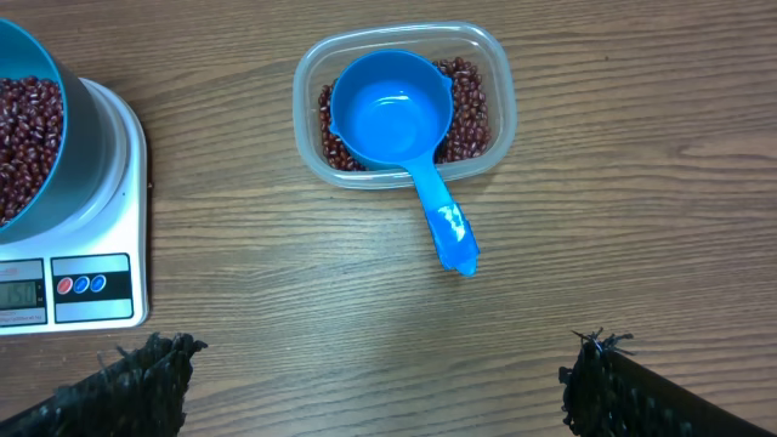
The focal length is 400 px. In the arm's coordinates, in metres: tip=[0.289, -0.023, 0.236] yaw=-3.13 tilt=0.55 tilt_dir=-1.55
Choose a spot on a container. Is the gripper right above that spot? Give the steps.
Container: pixel (438, 40)
Going straight down, the gripper lands at: (388, 291)
Gap right in the picture ≈ 0.038 m
Gap up in the picture ≈ 0.193 m
Picture right, in the arm's axes = (cos(yaw), sin(yaw)) = (cos(-3.13), sin(-3.13)) = (-1.000, -0.012)
Picture up, in the arm's axes = (-sin(yaw), cos(yaw)) = (0.012, -1.000)
Move = gap right · picture right + gap up · picture up = 0.038 · (-1.000, -0.012) + 0.193 · (0.012, -1.000) = (-0.036, -0.193) m
Goal = tip + move = (0.289, -0.023) + (-0.036, -0.193) = (0.253, -0.216) m
Distance to move = √((-0.036)² + (-0.193)²) = 0.196 m
Lined up (within 0.02 m)? 0.196 ≥ 0.02, so no
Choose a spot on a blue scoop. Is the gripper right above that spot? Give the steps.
Blue scoop: pixel (392, 98)
Going straight down, the gripper lands at: (388, 291)
Gap right in the picture ≈ 0.004 m
Gap up in the picture ≈ 0.159 m
Picture right, in the arm's axes = (cos(yaw), sin(yaw)) = (cos(-3.13), sin(-3.13)) = (-1.000, -0.012)
Picture up, in the arm's axes = (-sin(yaw), cos(yaw)) = (0.012, -1.000)
Move = gap right · picture right + gap up · picture up = 0.004 · (-1.000, -0.012) + 0.159 · (0.012, -1.000) = (-0.002, -0.159) m
Goal = tip + move = (0.289, -0.023) + (-0.002, -0.159) = (0.287, -0.182) m
Distance to move = √((-0.002)² + (-0.159)²) = 0.159 m
Lined up (within 0.02 m)? 0.159 ≥ 0.02, so no
